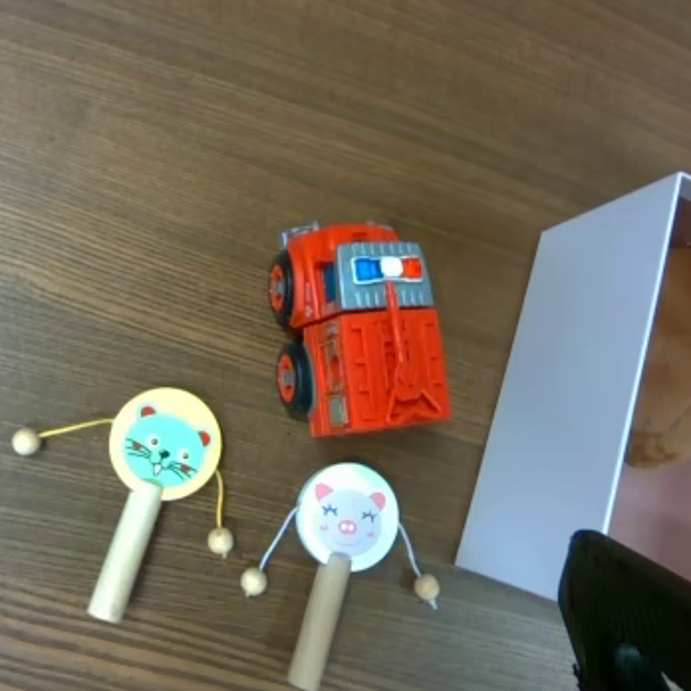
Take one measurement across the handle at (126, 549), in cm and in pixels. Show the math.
True span ≈ 5.7 cm
Endpoints: (103, 618), (149, 482)
Apparent span = sqrt((149 - 103)^2 + (618 - 482)^2) = 144 px
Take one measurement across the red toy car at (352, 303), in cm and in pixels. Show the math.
True span ≈ 8.9 cm
Endpoints: (344, 225), (367, 430)
Apparent span = sqrt((367 - 344)^2 + (430 - 225)^2) = 206 px
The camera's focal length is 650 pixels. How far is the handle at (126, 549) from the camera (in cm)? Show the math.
Depth = focal length * true span / apparent span = 650 * 5.7 / 144 = 25.7 cm
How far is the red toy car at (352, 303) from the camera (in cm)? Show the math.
Depth = focal length * true span / apparent span = 650 * 8.9 / 206 = 28.1 cm
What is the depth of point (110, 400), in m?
0.296
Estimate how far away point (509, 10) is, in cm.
38.6
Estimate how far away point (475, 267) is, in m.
0.353
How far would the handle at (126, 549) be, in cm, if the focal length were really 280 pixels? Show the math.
Depth = focal length * true span / apparent span = 280 * 5.7 / 144 = 11.1 cm
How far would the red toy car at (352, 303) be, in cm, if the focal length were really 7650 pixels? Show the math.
Depth = focal length * true span / apparent span = 7650 * 8.9 / 206 = 330.5 cm
